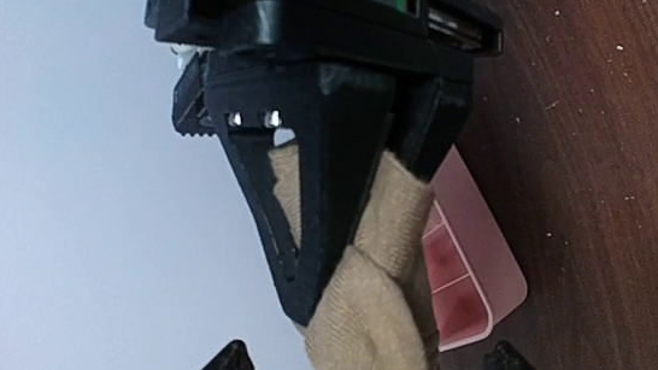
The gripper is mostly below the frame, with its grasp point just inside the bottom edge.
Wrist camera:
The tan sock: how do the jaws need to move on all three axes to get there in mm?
right 1 mm, then up 7 mm, then forward 5 mm

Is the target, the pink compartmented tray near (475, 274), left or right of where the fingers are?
right

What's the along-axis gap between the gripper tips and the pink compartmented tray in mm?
around 223 mm

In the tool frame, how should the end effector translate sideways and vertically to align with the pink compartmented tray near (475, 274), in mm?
right 102 mm, then down 166 mm

